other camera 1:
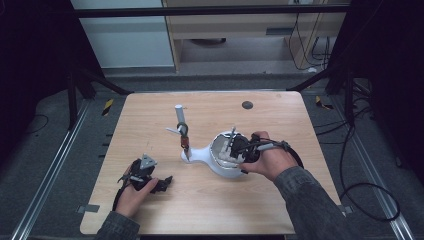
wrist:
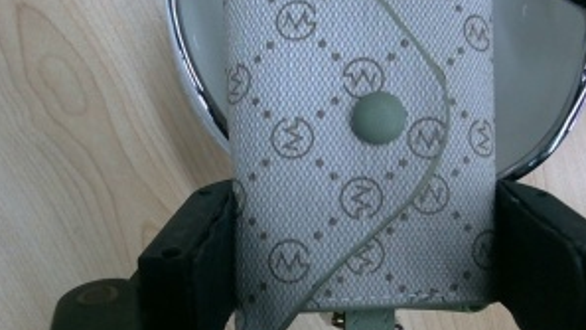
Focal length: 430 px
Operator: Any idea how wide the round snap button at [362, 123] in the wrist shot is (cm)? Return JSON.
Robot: {"value_cm": 1.0}
